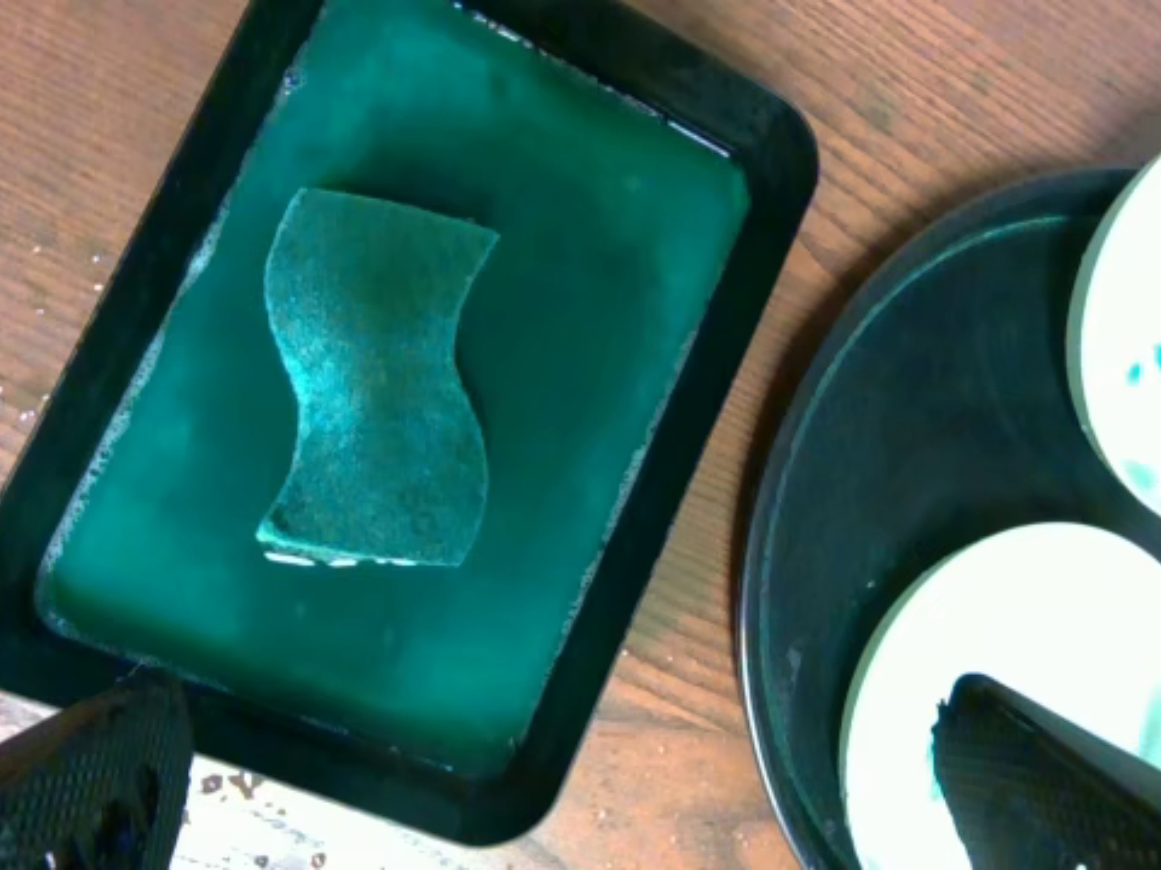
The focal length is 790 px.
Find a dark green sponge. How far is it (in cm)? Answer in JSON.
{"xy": [373, 262], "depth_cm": 25.9}
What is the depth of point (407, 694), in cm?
27.9
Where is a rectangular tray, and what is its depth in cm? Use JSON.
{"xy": [475, 810], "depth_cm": 27.7}
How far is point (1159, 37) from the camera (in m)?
0.357
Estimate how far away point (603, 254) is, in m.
0.295
